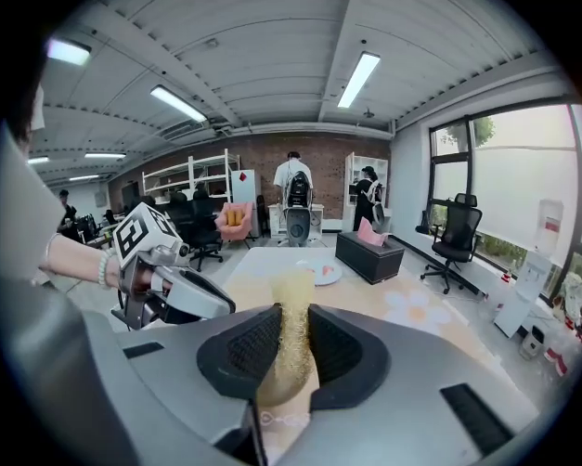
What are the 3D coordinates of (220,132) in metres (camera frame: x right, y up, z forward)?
(-1.755, 2.504, 2.869)

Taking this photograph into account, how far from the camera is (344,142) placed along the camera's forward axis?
3.091 meters

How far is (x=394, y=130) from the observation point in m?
2.520

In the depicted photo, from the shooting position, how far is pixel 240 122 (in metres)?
2.902

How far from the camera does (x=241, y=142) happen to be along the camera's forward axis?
3.197 meters

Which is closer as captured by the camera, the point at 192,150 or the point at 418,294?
the point at 418,294

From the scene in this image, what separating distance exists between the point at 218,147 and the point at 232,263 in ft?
10.468

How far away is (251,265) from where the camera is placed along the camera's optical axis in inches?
19.17

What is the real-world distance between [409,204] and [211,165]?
488.6 centimetres

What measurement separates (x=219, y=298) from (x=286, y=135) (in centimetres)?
391.6

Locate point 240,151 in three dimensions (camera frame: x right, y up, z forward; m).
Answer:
(-1.302, 2.107, 3.260)

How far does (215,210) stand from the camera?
3241 millimetres

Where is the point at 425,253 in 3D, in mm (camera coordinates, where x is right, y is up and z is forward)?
(2652, -395, 2096)

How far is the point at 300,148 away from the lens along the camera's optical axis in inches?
126.15

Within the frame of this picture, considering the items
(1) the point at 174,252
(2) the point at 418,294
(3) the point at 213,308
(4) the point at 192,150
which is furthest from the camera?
(4) the point at 192,150

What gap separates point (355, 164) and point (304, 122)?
5.440 feet

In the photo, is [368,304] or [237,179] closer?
[368,304]

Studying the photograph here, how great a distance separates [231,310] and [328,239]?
10.282ft

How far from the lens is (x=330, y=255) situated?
54.5 cm

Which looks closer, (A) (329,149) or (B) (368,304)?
(B) (368,304)

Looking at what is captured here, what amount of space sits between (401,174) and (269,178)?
129.00 inches

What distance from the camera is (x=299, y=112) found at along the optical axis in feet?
8.777

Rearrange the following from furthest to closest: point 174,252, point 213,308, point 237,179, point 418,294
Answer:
point 237,179
point 418,294
point 174,252
point 213,308
